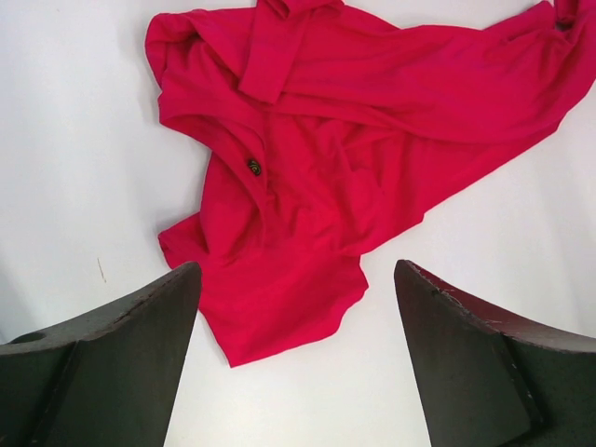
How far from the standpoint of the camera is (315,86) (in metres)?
0.384

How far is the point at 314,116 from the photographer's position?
38.9 cm

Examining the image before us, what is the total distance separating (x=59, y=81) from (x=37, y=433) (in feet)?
1.281

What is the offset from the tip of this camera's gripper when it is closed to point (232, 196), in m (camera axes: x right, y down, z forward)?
(-0.067, -0.048, 0.215)

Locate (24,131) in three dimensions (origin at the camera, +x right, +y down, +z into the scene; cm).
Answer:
(-26.6, -9.1, 34.7)

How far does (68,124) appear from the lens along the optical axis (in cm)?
35.4

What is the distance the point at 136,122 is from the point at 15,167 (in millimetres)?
120

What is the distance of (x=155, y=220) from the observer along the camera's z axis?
0.368m

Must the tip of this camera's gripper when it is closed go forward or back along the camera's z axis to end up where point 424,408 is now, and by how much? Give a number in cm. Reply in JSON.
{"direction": "back", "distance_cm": 3.2}

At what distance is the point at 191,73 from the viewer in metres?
0.341

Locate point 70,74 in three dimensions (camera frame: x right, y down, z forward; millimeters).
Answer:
(-227, -150, 354)

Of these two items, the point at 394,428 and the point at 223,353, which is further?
the point at 394,428

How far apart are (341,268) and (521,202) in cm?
24.9

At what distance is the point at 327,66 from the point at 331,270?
0.727 ft

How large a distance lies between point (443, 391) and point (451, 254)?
35.7 cm

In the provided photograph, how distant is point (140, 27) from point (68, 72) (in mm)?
83

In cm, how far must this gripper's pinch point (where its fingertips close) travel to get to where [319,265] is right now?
24.7

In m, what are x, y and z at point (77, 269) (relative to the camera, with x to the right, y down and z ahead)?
(-0.220, 0.043, 0.355)

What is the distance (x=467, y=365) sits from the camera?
86mm

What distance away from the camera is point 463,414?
0.290ft

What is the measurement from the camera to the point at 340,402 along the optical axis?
1.322ft

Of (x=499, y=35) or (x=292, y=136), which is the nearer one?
(x=292, y=136)

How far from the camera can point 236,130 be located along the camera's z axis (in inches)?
13.98

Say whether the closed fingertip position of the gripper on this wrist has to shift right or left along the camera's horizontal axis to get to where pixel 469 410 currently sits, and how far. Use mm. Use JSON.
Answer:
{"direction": "right", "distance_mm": 42}

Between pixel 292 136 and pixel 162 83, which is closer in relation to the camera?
pixel 162 83
